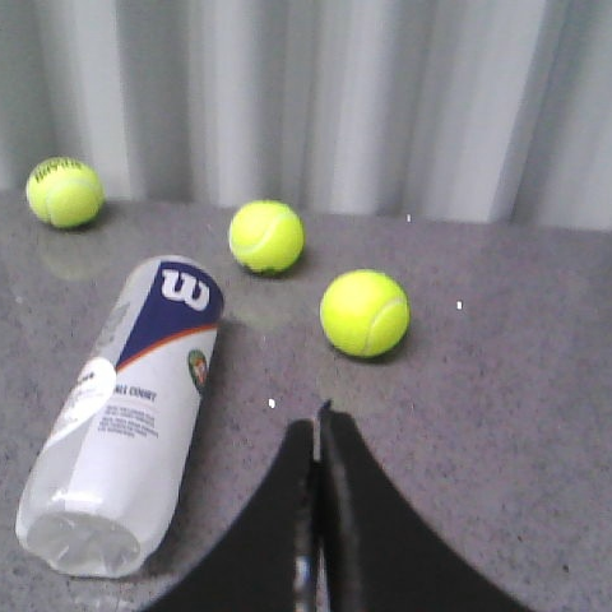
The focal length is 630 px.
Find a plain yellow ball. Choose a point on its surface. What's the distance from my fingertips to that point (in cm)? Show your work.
Where the fingertips would meet: pixel (325, 463), depth ≈ 11.7 cm
Plain yellow ball: pixel (362, 309), depth ≈ 45.3 cm
Ahead = object depth − fingertip depth = 45.3 − 11.7 = 33.6 cm
Right of the fingertips ≈ 3.5 cm
Down from the fingertips ≈ -1.9 cm
Distance = √(ahead² + right² + down²) = √(33.6² + 3.5² + (-1.9)²) = 33.8 cm
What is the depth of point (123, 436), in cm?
32.1
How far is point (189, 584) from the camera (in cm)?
6.6
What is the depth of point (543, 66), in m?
0.62
